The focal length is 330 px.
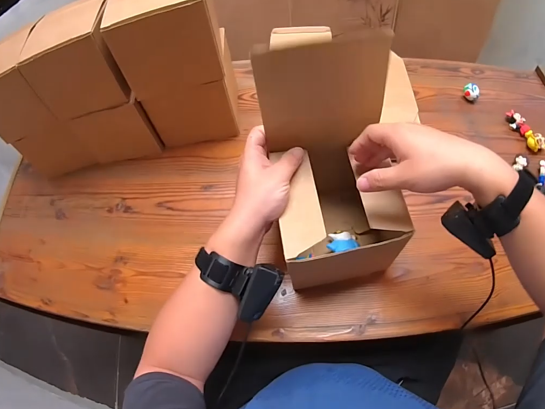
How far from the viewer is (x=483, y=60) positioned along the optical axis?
1070 millimetres

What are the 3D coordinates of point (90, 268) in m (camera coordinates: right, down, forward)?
(-0.332, 0.120, 0.530)

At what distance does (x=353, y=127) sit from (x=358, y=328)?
28.8 cm

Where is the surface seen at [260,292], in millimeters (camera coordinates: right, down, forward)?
(-14, 97, 356)

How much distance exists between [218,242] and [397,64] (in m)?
0.512

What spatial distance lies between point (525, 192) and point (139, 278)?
0.548 meters

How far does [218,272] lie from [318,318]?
0.197 m

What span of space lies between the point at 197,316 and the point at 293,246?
133 millimetres

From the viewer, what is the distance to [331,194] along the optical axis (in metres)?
0.511

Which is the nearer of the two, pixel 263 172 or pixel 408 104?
pixel 263 172

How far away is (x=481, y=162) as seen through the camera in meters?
0.254

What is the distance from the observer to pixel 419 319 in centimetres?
44.5

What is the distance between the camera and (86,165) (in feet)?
2.053

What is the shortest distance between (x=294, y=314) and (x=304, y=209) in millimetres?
189

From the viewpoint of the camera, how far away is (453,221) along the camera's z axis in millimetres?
302

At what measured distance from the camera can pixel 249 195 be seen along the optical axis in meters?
0.363

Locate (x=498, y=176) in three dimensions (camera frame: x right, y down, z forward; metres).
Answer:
(0.203, -0.022, 0.248)

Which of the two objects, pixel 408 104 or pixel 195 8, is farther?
pixel 408 104

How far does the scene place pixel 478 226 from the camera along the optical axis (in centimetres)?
29.0

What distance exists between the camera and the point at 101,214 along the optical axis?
1.905ft
